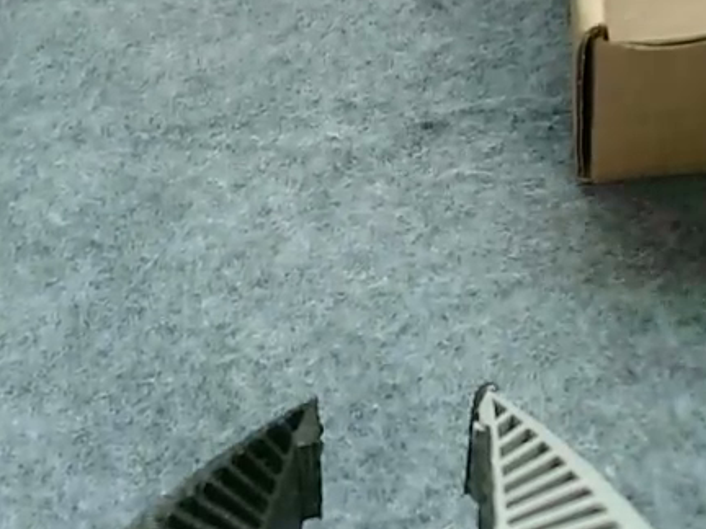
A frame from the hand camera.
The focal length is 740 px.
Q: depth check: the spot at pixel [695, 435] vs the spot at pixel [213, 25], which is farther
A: The spot at pixel [213, 25]
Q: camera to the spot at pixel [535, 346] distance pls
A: 16.1 cm
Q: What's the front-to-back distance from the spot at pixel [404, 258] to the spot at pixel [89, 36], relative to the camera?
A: 6.5 cm
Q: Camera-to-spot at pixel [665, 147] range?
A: 15.5 cm
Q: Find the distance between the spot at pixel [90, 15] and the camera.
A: 24.8 cm
